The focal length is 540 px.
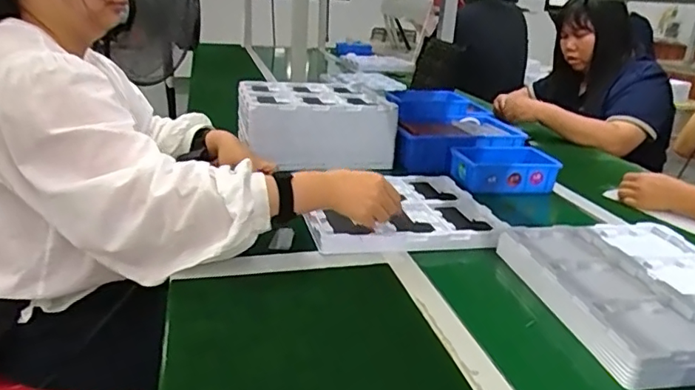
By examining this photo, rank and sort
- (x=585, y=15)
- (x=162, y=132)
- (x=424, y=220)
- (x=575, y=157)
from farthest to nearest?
1. (x=585, y=15)
2. (x=575, y=157)
3. (x=162, y=132)
4. (x=424, y=220)

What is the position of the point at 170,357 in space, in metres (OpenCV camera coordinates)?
(-0.183, 0.168, 0.563)

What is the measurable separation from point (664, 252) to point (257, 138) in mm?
760

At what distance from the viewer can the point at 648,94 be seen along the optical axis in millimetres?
1537

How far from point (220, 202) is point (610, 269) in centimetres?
52.3

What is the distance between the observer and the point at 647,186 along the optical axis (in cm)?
102.9

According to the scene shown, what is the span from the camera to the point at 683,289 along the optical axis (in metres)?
0.69

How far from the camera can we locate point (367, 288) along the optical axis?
705 millimetres

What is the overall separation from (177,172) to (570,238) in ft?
1.88

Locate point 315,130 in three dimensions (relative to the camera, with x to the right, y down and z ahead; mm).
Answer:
(-68, -137, 1152)

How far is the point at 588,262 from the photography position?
74.2 cm

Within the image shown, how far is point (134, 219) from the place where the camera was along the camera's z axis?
694 millimetres

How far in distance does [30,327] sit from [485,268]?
68.0 centimetres

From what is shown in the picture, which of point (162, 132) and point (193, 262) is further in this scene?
point (162, 132)

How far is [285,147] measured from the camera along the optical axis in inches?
45.69

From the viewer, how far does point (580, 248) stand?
779 millimetres

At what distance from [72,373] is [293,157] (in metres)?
0.59

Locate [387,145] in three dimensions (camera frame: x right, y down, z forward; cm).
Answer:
(9.0, -11.0, 121.6)

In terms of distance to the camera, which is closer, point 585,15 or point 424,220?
point 424,220

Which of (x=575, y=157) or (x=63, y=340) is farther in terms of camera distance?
(x=575, y=157)

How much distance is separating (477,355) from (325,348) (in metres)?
0.16

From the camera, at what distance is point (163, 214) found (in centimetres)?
68.6

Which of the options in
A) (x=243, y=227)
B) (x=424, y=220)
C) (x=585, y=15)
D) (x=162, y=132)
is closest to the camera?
(x=243, y=227)
